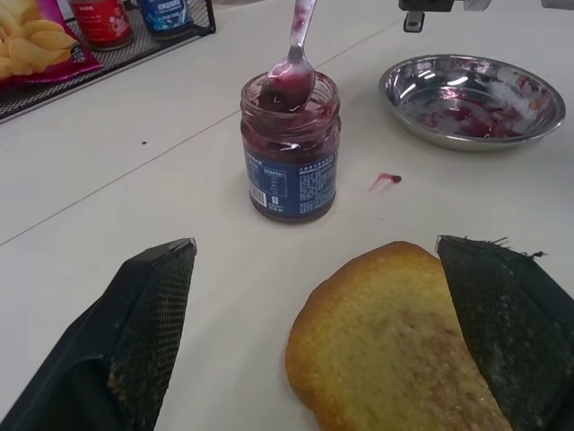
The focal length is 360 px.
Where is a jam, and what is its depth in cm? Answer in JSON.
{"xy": [290, 90], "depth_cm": 18.1}
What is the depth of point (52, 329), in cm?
18.4
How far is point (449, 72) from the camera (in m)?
0.327
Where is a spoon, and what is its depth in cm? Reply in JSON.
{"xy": [293, 67], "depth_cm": 18.1}
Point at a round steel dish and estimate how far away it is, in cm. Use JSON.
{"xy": [473, 99], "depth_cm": 31.7}
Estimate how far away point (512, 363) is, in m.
0.070
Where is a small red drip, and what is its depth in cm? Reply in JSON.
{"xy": [387, 177], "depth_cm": 25.7}
